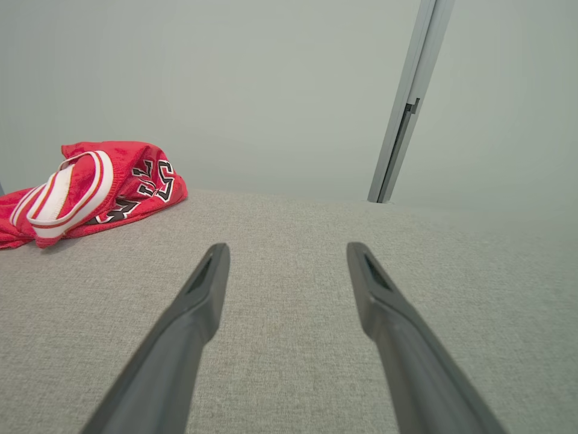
**Which is further into the scene, point x=226, y=406 or point x=41, y=289?**
Point x=41, y=289.

**How far is point x=482, y=161 from where the picture was taken?**
About 74.7 cm.

**From where the camera stands, is point x=43, y=411 or point x=65, y=33 closer?**
Point x=43, y=411.

**Please give distance of point x=65, y=33 from point x=27, y=339.**
About 63.5 cm.

